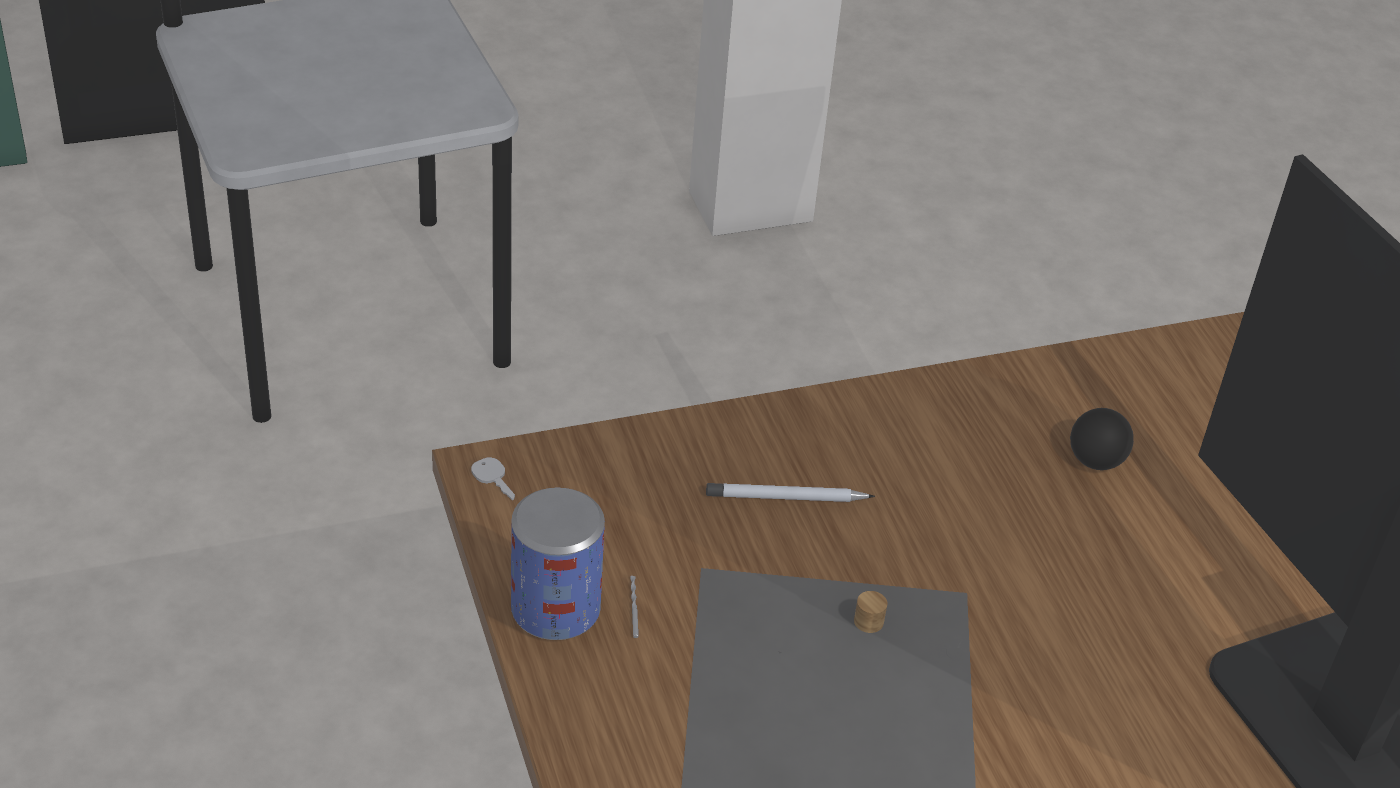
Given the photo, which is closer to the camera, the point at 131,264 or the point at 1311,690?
the point at 1311,690

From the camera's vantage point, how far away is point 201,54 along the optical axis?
2914 millimetres

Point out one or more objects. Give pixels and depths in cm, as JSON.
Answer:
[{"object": "marker", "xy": [784, 492], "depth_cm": 177.9}, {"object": "cylinder", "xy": [870, 611], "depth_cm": 166.1}]

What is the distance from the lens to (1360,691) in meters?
1.569

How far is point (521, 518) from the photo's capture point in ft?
5.234

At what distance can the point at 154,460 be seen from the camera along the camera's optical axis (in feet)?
9.657

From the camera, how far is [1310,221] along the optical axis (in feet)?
5.033

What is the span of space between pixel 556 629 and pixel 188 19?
1666 millimetres

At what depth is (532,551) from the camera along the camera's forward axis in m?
1.580

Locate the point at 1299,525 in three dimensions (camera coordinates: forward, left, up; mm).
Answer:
(1636, -487, -107)

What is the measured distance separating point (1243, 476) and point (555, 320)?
1.702 m

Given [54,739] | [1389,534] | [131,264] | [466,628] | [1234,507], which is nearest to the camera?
[1389,534]

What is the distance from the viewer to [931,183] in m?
3.582

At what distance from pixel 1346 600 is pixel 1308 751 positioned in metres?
0.124

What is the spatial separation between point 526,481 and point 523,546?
7.99 inches

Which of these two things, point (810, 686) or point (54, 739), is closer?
point (810, 686)

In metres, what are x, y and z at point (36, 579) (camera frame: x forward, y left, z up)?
(2.759, 0.910, -0.254)

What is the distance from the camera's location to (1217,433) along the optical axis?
5.615ft
